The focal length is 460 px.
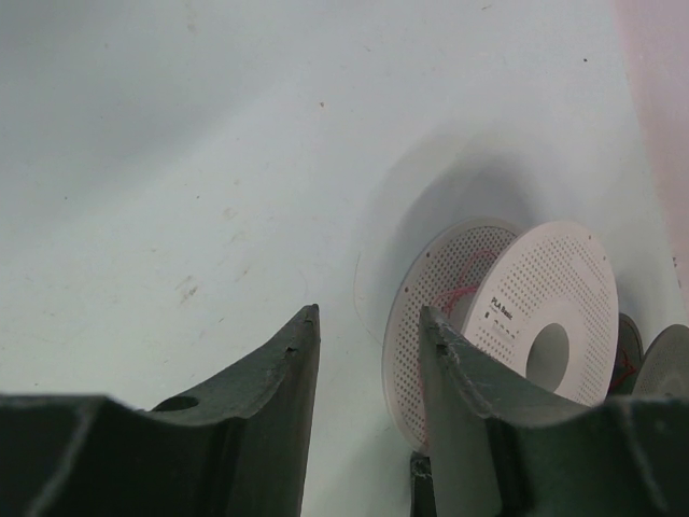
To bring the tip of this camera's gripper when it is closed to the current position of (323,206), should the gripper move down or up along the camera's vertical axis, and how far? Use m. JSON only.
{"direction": "up", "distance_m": 0.050}

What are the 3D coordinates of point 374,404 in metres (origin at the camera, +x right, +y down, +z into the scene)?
(0.021, 0.099, 0.314)

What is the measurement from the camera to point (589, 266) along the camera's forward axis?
32.7cm

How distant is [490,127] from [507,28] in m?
0.078

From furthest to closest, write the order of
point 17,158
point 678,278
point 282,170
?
point 678,278 > point 282,170 > point 17,158

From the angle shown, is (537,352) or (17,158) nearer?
(17,158)

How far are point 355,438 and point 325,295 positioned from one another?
4.05 inches

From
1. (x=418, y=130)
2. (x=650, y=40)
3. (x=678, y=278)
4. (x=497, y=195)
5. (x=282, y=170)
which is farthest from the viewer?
(x=678, y=278)

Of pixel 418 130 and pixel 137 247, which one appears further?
pixel 418 130

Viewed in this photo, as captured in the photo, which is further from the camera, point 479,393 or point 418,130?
point 418,130

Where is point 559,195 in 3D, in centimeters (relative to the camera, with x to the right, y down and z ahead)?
(19.9, -5.8, 41.6)

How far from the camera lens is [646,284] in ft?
1.801

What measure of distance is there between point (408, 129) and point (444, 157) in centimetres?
3.8

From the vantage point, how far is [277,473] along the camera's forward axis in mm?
82

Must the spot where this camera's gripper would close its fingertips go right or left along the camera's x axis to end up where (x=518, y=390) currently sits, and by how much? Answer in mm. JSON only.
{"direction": "right", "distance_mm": 23}

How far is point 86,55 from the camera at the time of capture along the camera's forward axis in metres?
0.202

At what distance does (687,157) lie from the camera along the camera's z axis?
499 mm

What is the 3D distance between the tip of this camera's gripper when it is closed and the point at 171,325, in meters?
0.126

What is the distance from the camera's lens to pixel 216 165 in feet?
0.780

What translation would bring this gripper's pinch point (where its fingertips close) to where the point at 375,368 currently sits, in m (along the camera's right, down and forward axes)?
(0.013, 0.055, 0.163)

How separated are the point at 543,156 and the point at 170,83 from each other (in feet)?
1.018

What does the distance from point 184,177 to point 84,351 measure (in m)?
0.091

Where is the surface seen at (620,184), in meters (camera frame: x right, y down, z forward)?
(0.300, -0.080, 0.482)

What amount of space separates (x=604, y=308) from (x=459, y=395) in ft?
1.067

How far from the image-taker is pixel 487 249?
14.28 inches

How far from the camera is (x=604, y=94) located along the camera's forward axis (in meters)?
0.442

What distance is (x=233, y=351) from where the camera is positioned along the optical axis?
253 millimetres
